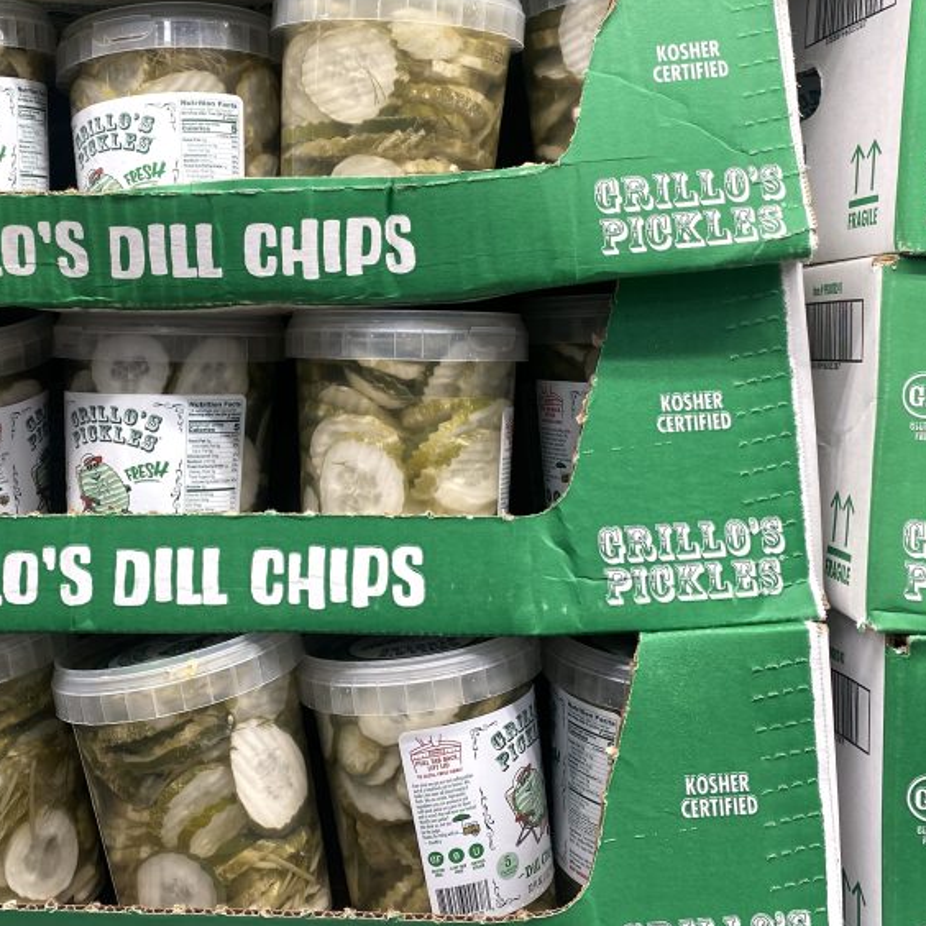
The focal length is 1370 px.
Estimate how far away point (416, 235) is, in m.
0.63
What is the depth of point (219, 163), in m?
0.67
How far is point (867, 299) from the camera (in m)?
0.66
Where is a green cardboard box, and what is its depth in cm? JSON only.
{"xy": [237, 237], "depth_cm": 64.2}
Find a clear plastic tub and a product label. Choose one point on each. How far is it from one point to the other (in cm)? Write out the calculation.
Clear plastic tub: at (197, 769), depth ≈ 65.6 cm
Product label: at (481, 810), depth ≈ 65.5 cm
Offset in the image plane ≈ 13.7 cm
Depth offset = 65.6 - 65.5 = 0.1 cm
Distance = √(offset in the image plane² + depth offset²) = √(13.7² + 0.1²) = 13.7 cm
